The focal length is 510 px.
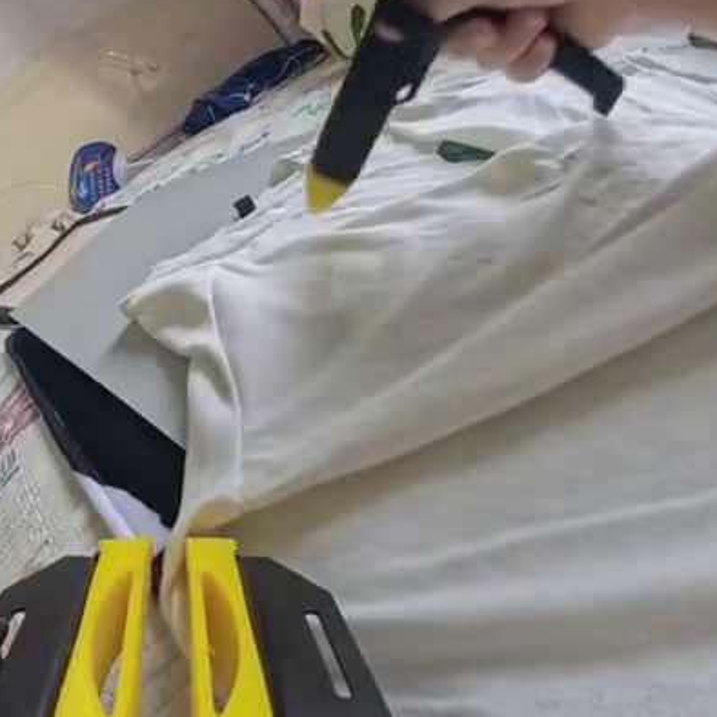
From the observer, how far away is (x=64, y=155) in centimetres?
197.3

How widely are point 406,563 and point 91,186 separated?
223.4 centimetres

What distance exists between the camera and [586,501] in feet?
0.533

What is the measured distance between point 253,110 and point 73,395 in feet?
5.085

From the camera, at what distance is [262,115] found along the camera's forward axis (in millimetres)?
1455

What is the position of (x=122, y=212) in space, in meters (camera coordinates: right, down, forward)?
(-0.609, -0.439, 1.334)

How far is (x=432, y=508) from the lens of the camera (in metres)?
0.183

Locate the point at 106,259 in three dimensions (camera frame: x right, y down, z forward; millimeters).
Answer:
(-450, -209, 898)

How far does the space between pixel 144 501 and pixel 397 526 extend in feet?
0.500

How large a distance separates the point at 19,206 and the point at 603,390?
7.616ft

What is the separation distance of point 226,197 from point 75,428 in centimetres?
48.3

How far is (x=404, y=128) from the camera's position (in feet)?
1.731

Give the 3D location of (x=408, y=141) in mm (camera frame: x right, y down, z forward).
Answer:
(60, -216, 518)

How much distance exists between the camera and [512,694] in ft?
0.397

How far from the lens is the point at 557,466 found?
178 millimetres

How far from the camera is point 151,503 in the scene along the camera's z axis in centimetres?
25.1

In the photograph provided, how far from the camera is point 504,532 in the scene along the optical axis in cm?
16.5
